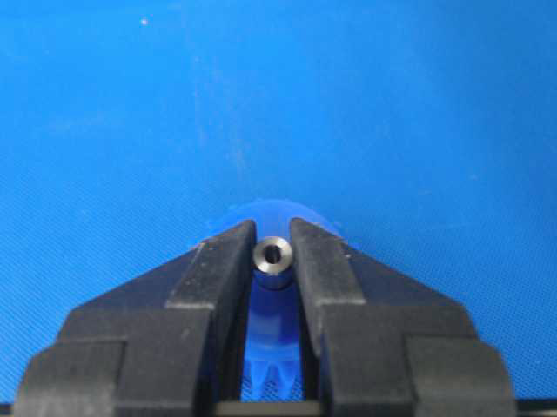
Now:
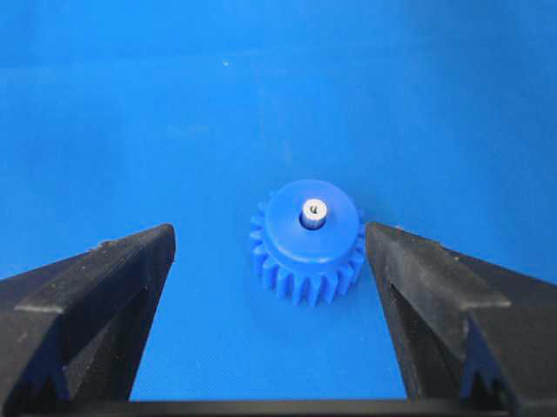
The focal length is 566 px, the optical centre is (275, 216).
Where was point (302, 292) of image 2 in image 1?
[266, 381]
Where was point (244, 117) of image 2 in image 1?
[172, 99]
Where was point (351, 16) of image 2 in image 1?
out of view
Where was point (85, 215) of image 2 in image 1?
out of view
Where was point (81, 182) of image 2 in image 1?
out of view
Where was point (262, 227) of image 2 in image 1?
hidden
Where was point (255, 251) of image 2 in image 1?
hidden
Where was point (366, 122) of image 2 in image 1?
[351, 97]
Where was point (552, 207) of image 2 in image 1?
out of view
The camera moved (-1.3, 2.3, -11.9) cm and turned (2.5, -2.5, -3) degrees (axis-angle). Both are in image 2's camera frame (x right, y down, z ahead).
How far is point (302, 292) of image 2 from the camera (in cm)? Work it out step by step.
In image 1: (266, 381)
Lens distortion: small
Without the rotation = (266, 381) rotated by (-2.5, 2.5, 3) degrees = (281, 408)
Shift in y = 408 - 292 = 116 px
Pixels from centre = 408 - 216 = 192 px
Depth = (focal length * move down - pixels from centre * move ahead) / shift = (566 * 2.3 - 192 * (-11.9)) / 116 = (1301.8 - (-2284.8)) / 116 = 3586.6 / 116 = 30.9 cm
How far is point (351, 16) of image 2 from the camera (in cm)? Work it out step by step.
In image 1: out of view, so can't triangulate
Depth by eye ~ 42.5 cm
